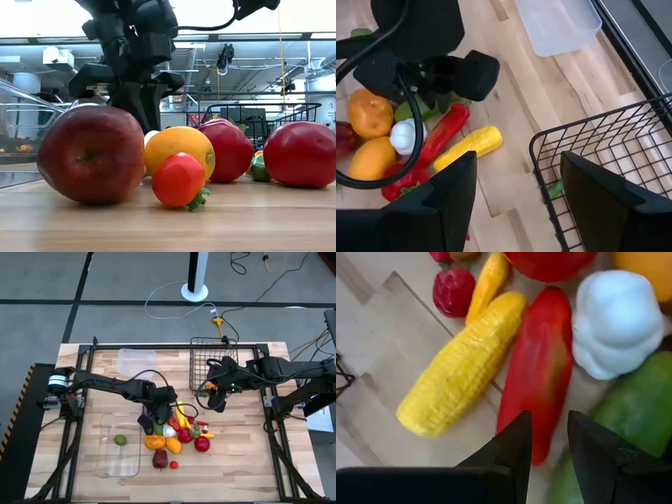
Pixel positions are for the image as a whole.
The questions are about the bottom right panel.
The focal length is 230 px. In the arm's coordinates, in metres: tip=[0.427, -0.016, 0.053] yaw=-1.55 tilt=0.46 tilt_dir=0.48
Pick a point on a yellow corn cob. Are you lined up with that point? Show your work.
Yellow corn cob: pixel (461, 367)
Where the gripper would land: (557, 413)
Gap right in the image ≈ -0.060 m
Gap up in the image ≈ 0.030 m
Image right, in the arm's axes = (cos(yaw), sin(yaw)) = (cos(-1.55), sin(-1.55)) = (0.021, -1.000)
Image up, in the arm's axes = (-sin(yaw), cos(yaw)) = (1.000, 0.021)
Move = gap right × image right + gap up × image up = -0.060 × (0.021, -1.000) + 0.030 × (1.000, 0.021) = (0.029, 0.061) m
Target = tip + move = (0.427, -0.016) + (0.029, 0.061) = (0.456, 0.045) m
Distance to move = √(0.029² + 0.061²) = 0.068 m
Lined up (within 0.02 m)? 0.068 ≥ 0.02, so no
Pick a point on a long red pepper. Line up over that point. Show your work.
Long red pepper: pixel (538, 371)
Where the gripper would land: (557, 413)
Gap right in the image ≈ -0.010 m
Gap up in the image ≈ 0.026 m
Image right, in the arm's axes = (cos(yaw), sin(yaw)) = (cos(-1.55), sin(-1.55)) = (0.021, -1.000)
Image up, in the arm's axes = (-sin(yaw), cos(yaw)) = (1.000, 0.021)
Move = gap right × image right + gap up × image up = -0.010 × (0.021, -1.000) + 0.026 × (1.000, 0.021) = (0.026, 0.011) m
Target = tip + move = (0.427, -0.016) + (0.026, 0.011) = (0.453, -0.005) m
Distance to move = √(0.026² + 0.011²) = 0.028 m
Lined up already (within 0.02 m)? 0.028 ≥ 0.02, so no
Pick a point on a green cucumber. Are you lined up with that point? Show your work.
Green cucumber: pixel (640, 409)
Where the gripper would land: (557, 413)
Gap right in the image ≈ 0.046 m
Gap up in the image ≈ 0.004 m
Image right, in the arm's axes = (cos(yaw), sin(yaw)) = (cos(-1.55), sin(-1.55)) = (0.021, -1.000)
Image up, in the arm's axes = (-sin(yaw), cos(yaw)) = (1.000, 0.021)
Move = gap right × image right + gap up × image up = 0.046 × (0.021, -1.000) + 0.004 × (1.000, 0.021) = (0.005, -0.046) m
Target = tip + move = (0.427, -0.016) + (0.005, -0.046) = (0.432, -0.062) m
Distance to move = √(0.005² + (-0.046)²) = 0.046 m
Lined up (within 0.02 m)? 0.046 ≥ 0.02, so no
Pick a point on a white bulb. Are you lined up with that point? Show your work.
White bulb: pixel (616, 322)
Where the gripper would land: (557, 413)
Gap right in the image ≈ 0.032 m
Gap up in the image ≈ 0.047 m
Image right, in the arm's axes = (cos(yaw), sin(yaw)) = (cos(-1.55), sin(-1.55)) = (0.021, -1.000)
Image up, in the arm's axes = (-sin(yaw), cos(yaw)) = (1.000, 0.021)
Move = gap right × image right + gap up × image up = 0.032 × (0.021, -1.000) + 0.047 × (1.000, 0.021) = (0.048, -0.031) m
Target = tip + move = (0.427, -0.016) + (0.048, -0.031) = (0.475, -0.047) m
Distance to move = √(0.048² + (-0.031)²) = 0.057 m
Lined up (within 0.02 m)? 0.057 ≥ 0.02, so no
